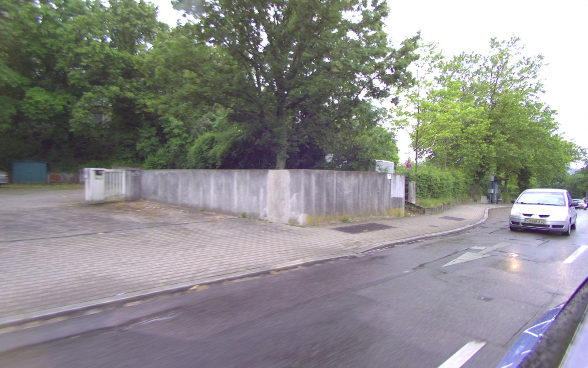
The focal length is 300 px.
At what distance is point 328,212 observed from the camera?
398 inches

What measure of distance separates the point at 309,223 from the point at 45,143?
35.1 m

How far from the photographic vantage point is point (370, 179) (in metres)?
11.6

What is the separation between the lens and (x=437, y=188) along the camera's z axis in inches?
733

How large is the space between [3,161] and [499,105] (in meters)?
47.4

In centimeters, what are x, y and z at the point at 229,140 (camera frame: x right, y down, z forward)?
(-359, -226, 1807)

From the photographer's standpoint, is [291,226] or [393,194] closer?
[291,226]

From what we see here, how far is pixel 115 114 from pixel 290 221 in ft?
73.3

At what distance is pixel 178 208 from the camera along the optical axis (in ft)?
35.8

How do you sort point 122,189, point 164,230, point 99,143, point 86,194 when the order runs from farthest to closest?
point 99,143, point 122,189, point 86,194, point 164,230

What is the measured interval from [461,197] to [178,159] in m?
23.0

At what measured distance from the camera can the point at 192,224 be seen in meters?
8.58

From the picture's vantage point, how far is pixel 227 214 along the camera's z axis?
10487 millimetres

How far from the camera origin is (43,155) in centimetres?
3013

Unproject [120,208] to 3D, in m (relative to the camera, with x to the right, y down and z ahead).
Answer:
(-5.60, 0.88, 10.02)

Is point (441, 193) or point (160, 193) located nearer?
point (160, 193)

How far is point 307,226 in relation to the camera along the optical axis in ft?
30.7

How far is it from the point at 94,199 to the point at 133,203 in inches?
48.5

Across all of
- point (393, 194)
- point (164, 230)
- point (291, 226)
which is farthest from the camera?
point (393, 194)

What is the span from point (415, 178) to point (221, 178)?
34.9 feet

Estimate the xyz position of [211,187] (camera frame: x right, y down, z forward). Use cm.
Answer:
(-278, 25, 1076)

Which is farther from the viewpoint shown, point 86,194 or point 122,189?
point 122,189

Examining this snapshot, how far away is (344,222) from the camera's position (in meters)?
10.3
